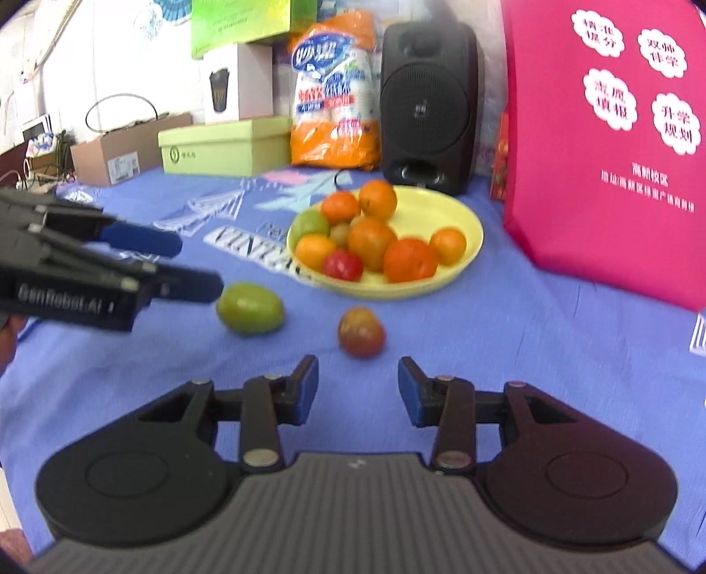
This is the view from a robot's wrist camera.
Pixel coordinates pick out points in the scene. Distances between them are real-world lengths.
(1) Measure how far the spot at (152, 318) and the spot at (340, 350) are from each other. Tell me briefly.
Solution: Somewhere around 17.0 centimeters.
(2) closer one? the spot at (398, 93) / the spot at (152, 318)
Tell me briefly.
Solution: The spot at (152, 318), it seems.
(3) What's farther from the viewpoint: the spot at (423, 398) or the spot at (283, 187)? Tell me briefly.
Solution: The spot at (283, 187), it's more distant.
(4) depth of the spot at (340, 350)
Tell me briefly.
Solution: Somewhere near 22.2 centimeters.
(5) Report the depth value at the spot at (403, 281). Tell me briefly.
Solution: 26.2 centimeters, roughly.
(6) Depth of the spot at (219, 184) from the viewer? Tell me briefly.
Solution: Approximately 51.4 centimeters.
